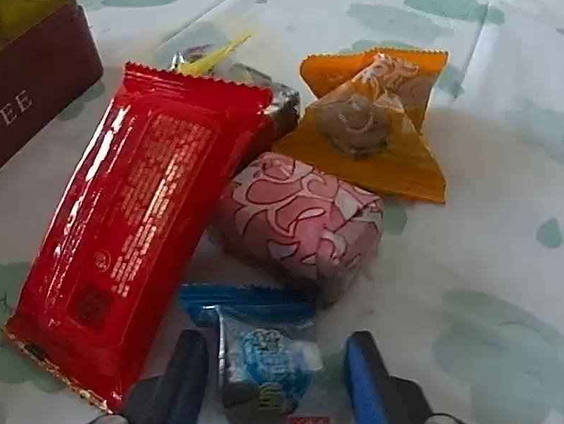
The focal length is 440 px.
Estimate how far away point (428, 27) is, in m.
0.239
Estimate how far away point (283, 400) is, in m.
0.104
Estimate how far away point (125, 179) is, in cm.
13.2
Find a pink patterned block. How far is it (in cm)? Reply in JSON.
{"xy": [295, 219], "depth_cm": 12.8}
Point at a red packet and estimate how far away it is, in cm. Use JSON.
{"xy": [160, 159], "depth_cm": 13.0}
